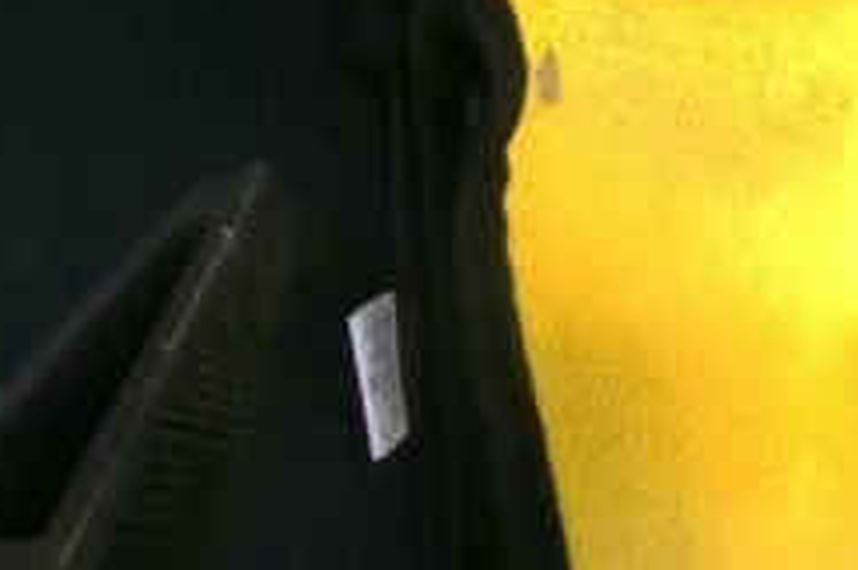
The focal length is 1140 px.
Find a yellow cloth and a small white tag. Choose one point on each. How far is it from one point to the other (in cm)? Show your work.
Yellow cloth: pixel (831, 124), depth: about 18.8 cm
Small white tag: pixel (372, 330), depth: about 18.4 cm
Offset in the image plane: about 8.3 cm
Depth offset = 18.8 - 18.4 = 0.4 cm
Straight-line distance = sqrt(offset in the image plane^2 + depth offset^2) = sqrt(8.3^2 + 0.4^2) = 8.3 cm
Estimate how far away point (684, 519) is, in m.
0.174
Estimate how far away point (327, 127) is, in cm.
18.4
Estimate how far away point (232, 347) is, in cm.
10.5
